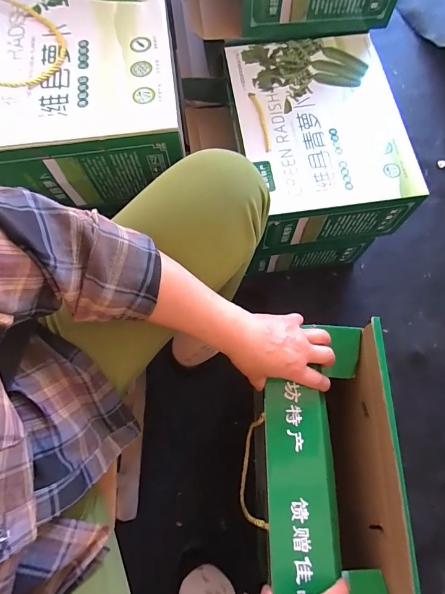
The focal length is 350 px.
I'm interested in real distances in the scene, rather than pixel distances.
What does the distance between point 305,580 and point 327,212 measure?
1.542 feet

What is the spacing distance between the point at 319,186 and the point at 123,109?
0.301m

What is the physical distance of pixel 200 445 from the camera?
701mm

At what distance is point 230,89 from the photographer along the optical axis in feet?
1.989

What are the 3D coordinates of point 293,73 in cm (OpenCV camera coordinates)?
(12.7, -39.7, 60.0)

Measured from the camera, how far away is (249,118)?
57.2 centimetres

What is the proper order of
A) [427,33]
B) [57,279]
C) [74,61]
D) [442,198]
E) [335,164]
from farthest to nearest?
1. [427,33]
2. [442,198]
3. [335,164]
4. [74,61]
5. [57,279]

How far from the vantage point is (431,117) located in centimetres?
91.2

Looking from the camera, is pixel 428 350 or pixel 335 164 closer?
pixel 335 164

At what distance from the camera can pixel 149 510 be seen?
661 mm

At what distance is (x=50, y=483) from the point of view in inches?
12.05

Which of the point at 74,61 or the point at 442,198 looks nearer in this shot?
the point at 74,61

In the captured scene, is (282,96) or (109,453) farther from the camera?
(282,96)

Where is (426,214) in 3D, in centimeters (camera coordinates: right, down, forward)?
(48.0, -19.5, 79.4)

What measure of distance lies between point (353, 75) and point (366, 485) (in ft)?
2.181

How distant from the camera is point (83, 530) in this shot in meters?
0.327

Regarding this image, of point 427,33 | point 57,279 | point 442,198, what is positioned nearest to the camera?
point 57,279

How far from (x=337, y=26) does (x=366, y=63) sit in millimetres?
85

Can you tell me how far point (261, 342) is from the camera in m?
0.389

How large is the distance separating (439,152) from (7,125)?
0.948 metres

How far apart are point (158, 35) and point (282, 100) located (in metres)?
0.231

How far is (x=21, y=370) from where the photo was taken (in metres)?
0.338

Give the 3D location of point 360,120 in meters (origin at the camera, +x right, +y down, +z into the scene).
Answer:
(0.236, -0.302, 0.577)
